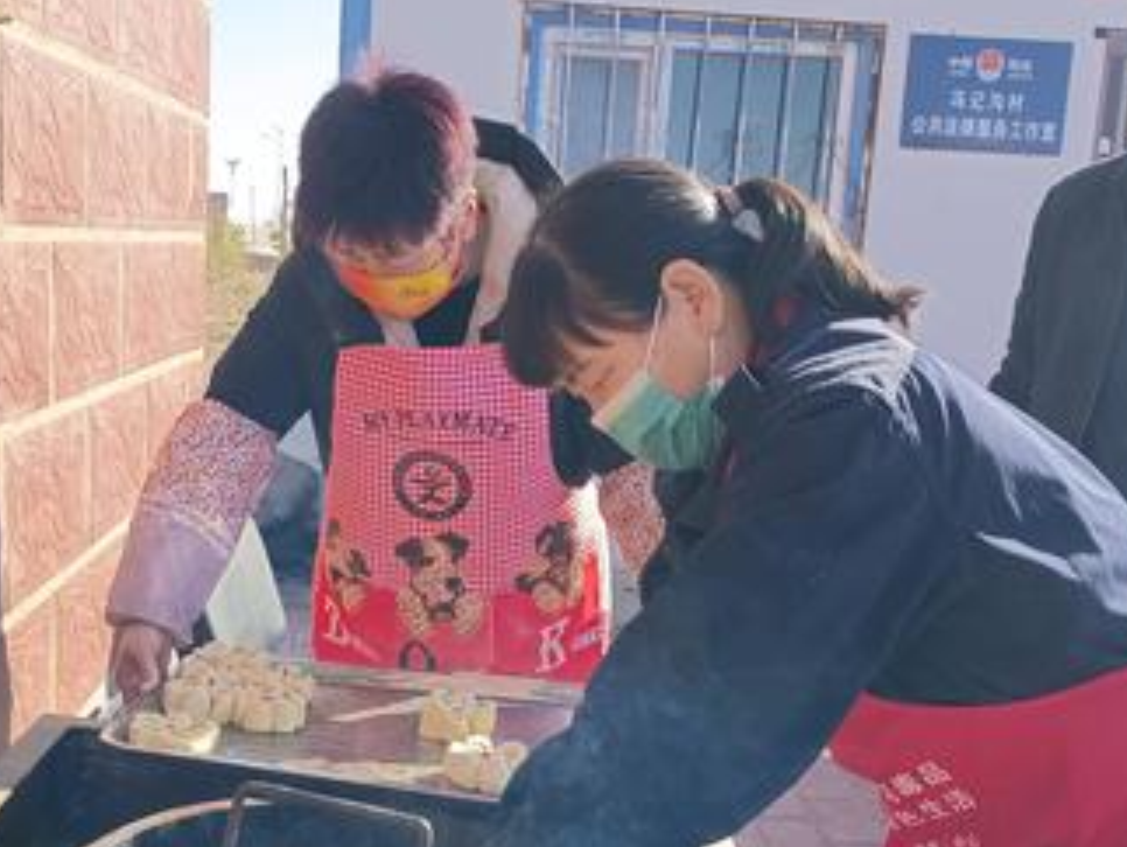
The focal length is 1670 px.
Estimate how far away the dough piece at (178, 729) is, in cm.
228.3
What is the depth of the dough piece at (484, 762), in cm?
220.1
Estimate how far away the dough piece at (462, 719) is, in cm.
244.1
